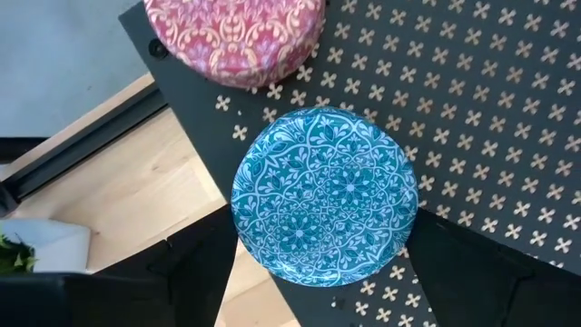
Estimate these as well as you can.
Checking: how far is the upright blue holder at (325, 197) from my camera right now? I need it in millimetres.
around 97 mm

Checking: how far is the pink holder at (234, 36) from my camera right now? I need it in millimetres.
around 98 mm

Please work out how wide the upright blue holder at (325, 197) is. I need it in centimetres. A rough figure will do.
around 6 cm

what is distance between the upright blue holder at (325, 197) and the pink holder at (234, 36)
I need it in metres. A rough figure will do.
around 0.06 m

